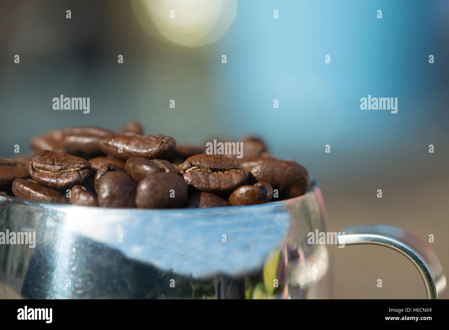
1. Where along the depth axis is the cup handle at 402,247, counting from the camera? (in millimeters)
81
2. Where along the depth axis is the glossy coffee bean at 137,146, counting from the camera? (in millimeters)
91
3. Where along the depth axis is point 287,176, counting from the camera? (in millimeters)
89
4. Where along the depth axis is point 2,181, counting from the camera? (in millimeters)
88
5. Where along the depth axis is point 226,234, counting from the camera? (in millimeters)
72
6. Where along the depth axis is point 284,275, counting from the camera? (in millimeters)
75
